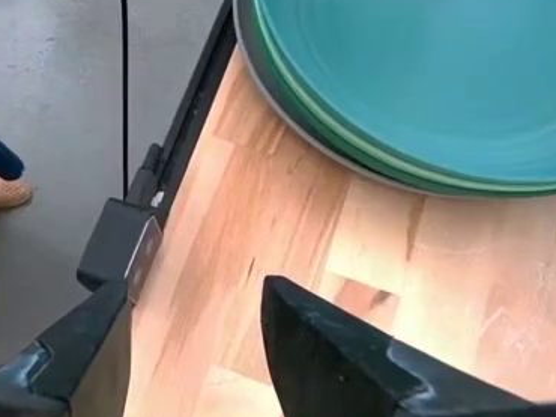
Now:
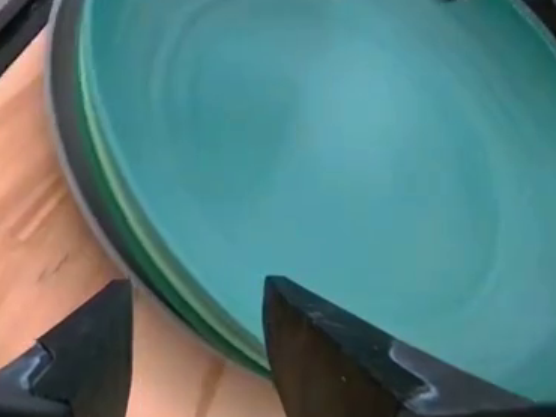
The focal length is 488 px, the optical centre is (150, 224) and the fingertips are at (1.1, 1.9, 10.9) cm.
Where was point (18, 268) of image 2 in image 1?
[274, 170]
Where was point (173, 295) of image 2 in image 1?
[376, 159]
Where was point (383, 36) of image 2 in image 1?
out of view
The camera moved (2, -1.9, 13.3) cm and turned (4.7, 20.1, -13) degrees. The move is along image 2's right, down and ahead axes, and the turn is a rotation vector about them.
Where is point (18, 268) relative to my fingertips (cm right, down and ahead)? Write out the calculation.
In image 1: (274, 170)
Lens distortion: small
Corrected for the turn = (274, 170) rotated by (-4.7, -20.1, 13) degrees = (105, 220)
Disparity in x = 105 - 18 = 87 px
Pixels from centre = 105 - 150 = -45 px
Depth = (focal length · move right - pixels from centre · move ahead) / disparity = (488 · 2 - (-45) · 13.3) / 87 = (976 - (-598.5)) / 87 = 1574.5 / 87 = 18.1 cm
Right of the camera = (x - centre x) · depth / focal length = (18 - 150) · 18.1 / 488 = -4.9 cm
Down from the camera = (y - centre y) · depth / focal length = (268 - 224) · 18.1 / 488 = 1.6 cm
From the fingertips = (right, down, depth) - fingertips = (-4.9, 1.6, 18.1) - (1.1, 1.9, 10.9) = (-6.0, -0.3, 7.2) cm
If I closed now, would that point be between the fingertips? no
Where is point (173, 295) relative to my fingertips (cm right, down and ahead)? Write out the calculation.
In image 1: (376, 159)
Lens distortion: small
Corrected for the turn = (376, 159) rotated by (-4.7, -20.1, 13) degrees = (195, 233)
Disparity in y = 233 - 295 = -62 px
Pixels from centre = 233 - 224 = 9 px
Depth = (focal length · move down - pixels from centre · move ahead) / disparity = (488 · (-1.9) - 9 · 13.3) / (-62) = (-927.2 - 119.7) / (-62) = -1046.9 / (-62) = 16.9 cm
Right of the camera = (x - centre x) · depth / focal length = (173 - 150) · 16.9 / 488 = 0.8 cm
Down from the camera = (y - centre y) · depth / focal length = (295 - 224) · 16.9 / 488 = 2.5 cm
From the fingertips = (right, down, depth) - fingertips = (0.8, 2.5, 16.9) - (1.1, 1.9, 10.9) = (-0.3, 0.6, 6.0) cm
If I closed now, would that point be between the fingertips? no
